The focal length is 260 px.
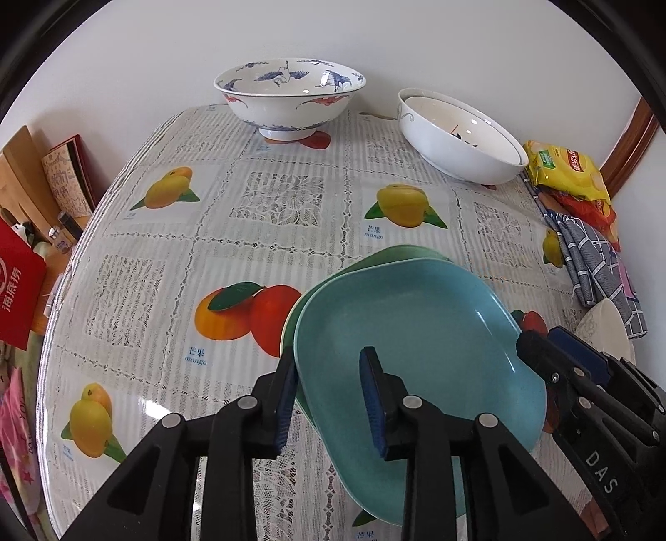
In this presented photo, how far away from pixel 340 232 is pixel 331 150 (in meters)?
0.13

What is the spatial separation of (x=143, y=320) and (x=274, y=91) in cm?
33.9

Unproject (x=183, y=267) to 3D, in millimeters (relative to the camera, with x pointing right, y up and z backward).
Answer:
(-117, 18, -182)

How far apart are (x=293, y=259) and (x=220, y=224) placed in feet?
0.25

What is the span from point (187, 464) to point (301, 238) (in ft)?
0.59

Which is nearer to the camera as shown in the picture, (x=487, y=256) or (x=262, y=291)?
(x=262, y=291)

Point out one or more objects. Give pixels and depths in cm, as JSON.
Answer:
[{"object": "green plate", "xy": [391, 254], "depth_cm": 15.9}]

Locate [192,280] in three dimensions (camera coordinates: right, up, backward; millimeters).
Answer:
(-105, 7, -179)

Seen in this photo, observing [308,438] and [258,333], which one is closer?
[308,438]

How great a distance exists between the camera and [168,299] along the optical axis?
16.9 cm

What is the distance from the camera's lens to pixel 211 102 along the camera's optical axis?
31.7 cm

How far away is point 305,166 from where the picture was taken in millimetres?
250

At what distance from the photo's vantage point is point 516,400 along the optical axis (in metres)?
0.12

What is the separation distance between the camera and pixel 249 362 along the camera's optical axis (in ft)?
0.52

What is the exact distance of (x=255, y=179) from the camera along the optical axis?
0.23m

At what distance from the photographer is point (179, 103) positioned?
306 mm

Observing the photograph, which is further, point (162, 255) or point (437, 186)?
point (437, 186)

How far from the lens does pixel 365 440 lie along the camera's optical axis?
11.0 centimetres
